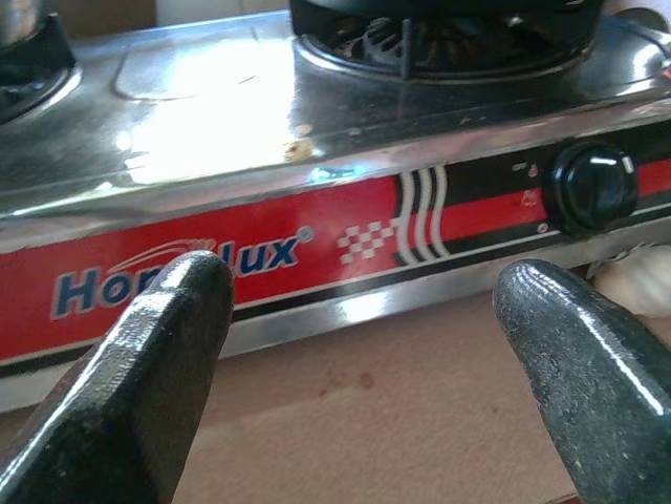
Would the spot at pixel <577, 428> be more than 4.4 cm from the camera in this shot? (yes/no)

Yes.

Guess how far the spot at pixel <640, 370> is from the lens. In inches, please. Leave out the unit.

2.4

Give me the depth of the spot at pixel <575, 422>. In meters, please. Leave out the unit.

0.072

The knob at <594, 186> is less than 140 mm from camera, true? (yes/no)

No.

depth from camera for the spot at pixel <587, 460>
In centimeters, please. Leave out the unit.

6.9

